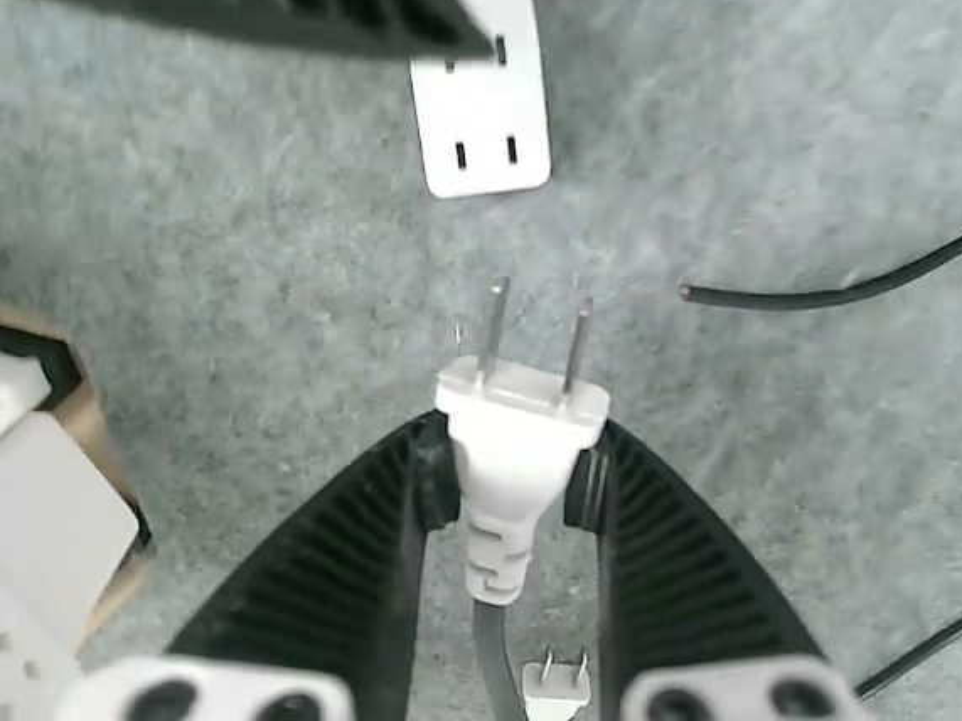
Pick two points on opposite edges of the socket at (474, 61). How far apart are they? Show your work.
True span ≈ 3.2 cm
Edge pixels: (410, 69), (539, 53)
Apparent span = √((539 − 410)² + (69 − 53)²) = 130 px
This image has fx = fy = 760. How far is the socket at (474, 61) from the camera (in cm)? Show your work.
Distance from the camera = focal length × true span / apparent span = 760 × 3.2 / 130 = 18.7 cm
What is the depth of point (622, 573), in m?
0.096
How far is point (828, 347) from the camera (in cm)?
24.9
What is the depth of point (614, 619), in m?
0.089
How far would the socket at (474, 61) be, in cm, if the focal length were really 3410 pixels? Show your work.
Distance from the camera = focal length × true span / apparent span = 3410 × 3.2 / 130 = 83.9 cm
